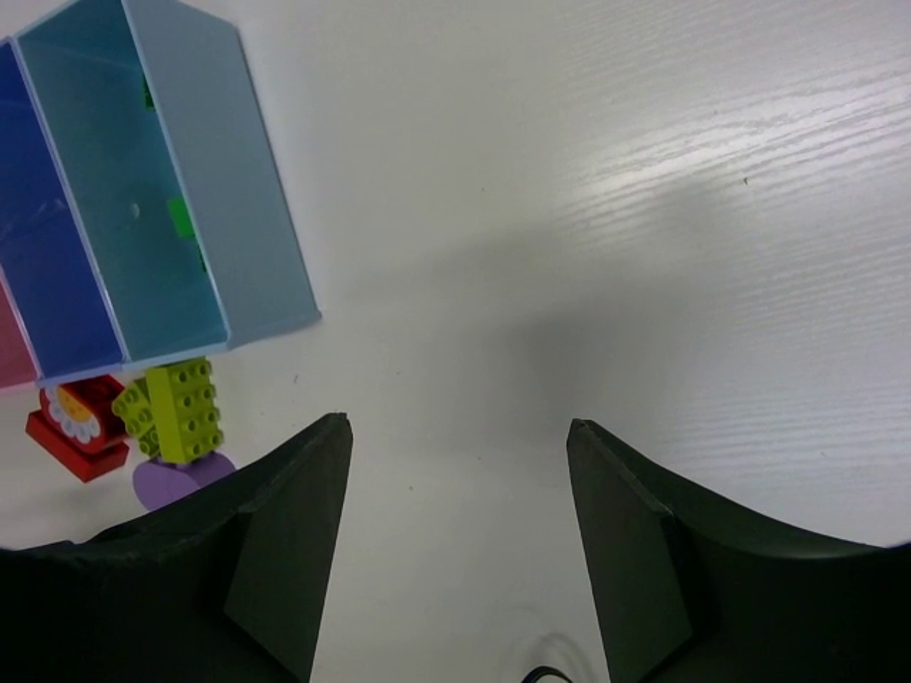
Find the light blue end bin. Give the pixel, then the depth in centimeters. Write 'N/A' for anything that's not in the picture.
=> (244, 187), 28.4 centimeters
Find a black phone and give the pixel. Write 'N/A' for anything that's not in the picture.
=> N/A
